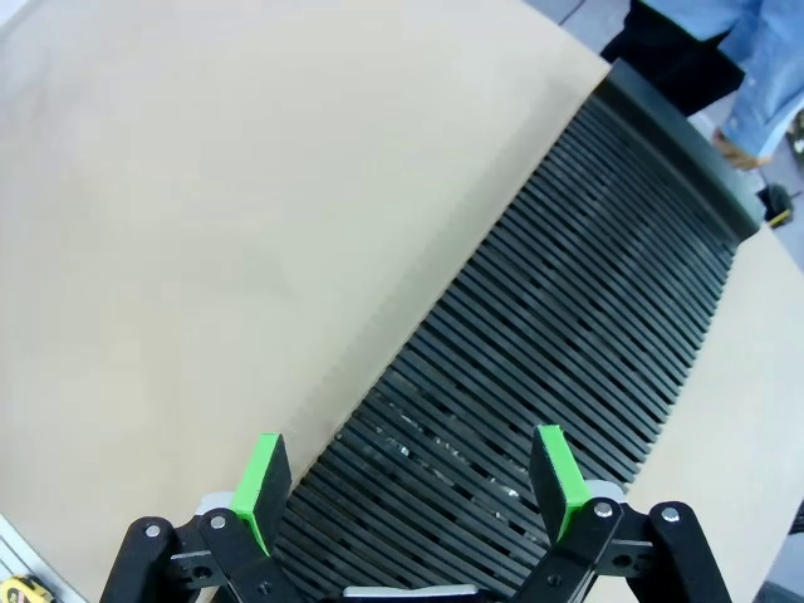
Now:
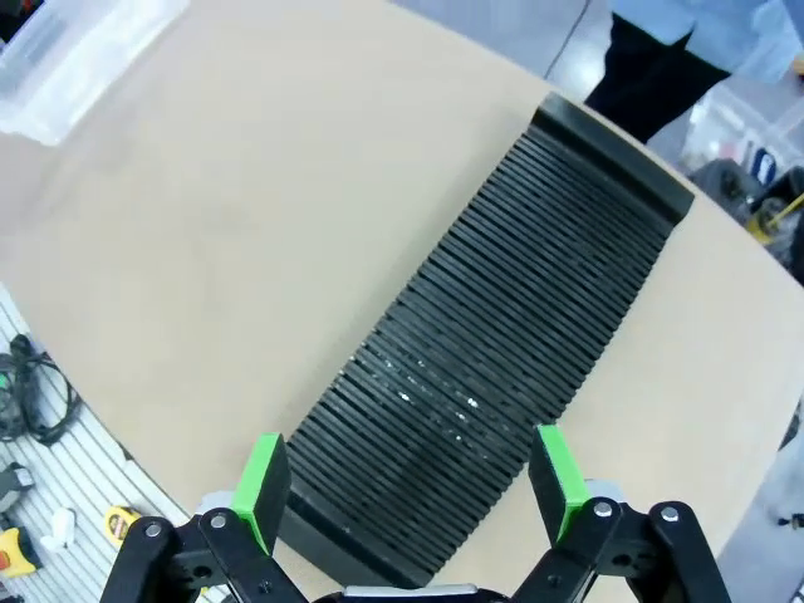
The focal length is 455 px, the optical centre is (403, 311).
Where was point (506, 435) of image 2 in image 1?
hidden
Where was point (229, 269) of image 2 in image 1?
[148, 261]
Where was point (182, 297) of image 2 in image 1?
[76, 302]
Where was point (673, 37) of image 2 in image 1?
[708, 33]
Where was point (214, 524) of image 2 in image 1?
on the gripper
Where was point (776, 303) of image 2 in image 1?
out of view
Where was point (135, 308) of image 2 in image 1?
[10, 317]
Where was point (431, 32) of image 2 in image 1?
out of view
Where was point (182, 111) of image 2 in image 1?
[104, 34]
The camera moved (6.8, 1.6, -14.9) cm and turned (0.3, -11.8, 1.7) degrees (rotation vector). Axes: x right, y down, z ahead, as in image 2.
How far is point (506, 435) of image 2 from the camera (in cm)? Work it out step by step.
Same point in image 1: hidden, so can't triangulate
Estimated depth ≈ 37.2 cm
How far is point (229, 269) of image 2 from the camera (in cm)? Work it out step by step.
Same point in image 1: (148, 261)
Lens distortion: too large to triangulate
Estimated depth ≈ 43.1 cm
